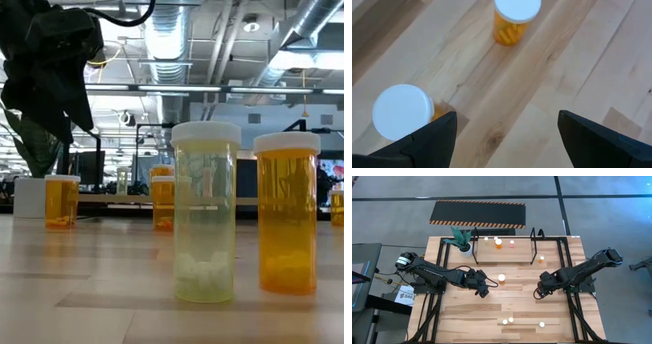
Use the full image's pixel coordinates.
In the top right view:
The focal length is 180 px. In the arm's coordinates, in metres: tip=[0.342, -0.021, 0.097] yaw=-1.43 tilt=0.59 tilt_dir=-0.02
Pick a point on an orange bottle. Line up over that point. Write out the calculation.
Orange bottle: pixel (401, 111)
Where the gripper would land: (490, 124)
Error right in the picture: about -0.076 m
Error up in the picture: about 0.008 m
Picture right, in the arm's axes = (cos(yaw), sin(yaw)) = (cos(-1.43), sin(-1.43)) = (0.140, -0.990)
Picture up, in the arm's axes = (-sin(yaw), cos(yaw)) = (0.990, 0.140)
Move = error right * picture right + error up * picture up = -0.076 * (0.140, -0.990) + 0.008 * (0.990, 0.140) = (-0.003, 0.076) m
New position = tip + move = (0.342, -0.021) + (-0.003, 0.076) = (0.339, 0.055) m
Distance to move = sqrt((-0.003)^2 + 0.076^2) = 0.076 m
Lined up already (within 0.02 m)? 0.076 >= 0.02, so no
